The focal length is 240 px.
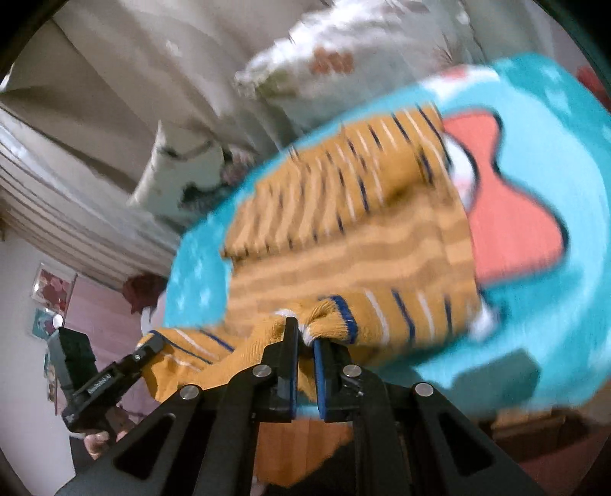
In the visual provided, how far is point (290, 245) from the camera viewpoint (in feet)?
1.14

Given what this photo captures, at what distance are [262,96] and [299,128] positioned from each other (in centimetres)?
14.9

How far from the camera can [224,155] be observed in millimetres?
530

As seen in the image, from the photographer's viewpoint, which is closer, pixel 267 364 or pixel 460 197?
pixel 267 364

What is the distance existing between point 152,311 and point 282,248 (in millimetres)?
1530

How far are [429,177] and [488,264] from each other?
0.377 ft

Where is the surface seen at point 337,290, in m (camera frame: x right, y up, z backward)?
(0.041, -0.032, -0.263)

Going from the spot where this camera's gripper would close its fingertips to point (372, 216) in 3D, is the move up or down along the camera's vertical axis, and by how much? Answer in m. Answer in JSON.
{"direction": "up", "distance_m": 0.090}

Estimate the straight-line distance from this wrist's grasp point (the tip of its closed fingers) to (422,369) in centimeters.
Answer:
13.3

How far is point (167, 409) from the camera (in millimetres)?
54

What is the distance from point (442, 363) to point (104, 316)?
6.632 feet

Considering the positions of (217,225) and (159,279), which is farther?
(159,279)

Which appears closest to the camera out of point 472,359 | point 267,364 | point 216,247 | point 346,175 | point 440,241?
point 267,364

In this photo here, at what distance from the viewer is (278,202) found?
39.5cm

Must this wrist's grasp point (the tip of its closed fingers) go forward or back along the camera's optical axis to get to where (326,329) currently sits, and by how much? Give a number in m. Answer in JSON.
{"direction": "back", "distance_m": 0.024}

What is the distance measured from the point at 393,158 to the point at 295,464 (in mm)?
1329

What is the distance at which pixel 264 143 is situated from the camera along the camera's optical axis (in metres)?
0.56

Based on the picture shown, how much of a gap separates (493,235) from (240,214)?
42.7 centimetres

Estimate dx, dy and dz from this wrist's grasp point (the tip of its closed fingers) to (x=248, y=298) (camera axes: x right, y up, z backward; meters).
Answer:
(-0.084, -0.020, -0.234)

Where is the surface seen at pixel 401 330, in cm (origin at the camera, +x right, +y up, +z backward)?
(6.2, -4.2, -13.2)

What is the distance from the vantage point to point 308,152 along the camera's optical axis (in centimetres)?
42.8

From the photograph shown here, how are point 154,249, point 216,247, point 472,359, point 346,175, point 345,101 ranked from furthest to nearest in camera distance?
point 154,249 → point 216,247 → point 345,101 → point 346,175 → point 472,359

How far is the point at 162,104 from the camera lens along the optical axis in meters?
0.40

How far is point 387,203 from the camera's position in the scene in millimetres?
255

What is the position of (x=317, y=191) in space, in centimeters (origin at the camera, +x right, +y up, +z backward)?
(2.5, 10.8, -34.7)

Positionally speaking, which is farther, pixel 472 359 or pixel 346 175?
pixel 346 175

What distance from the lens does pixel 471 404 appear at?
0.13 metres
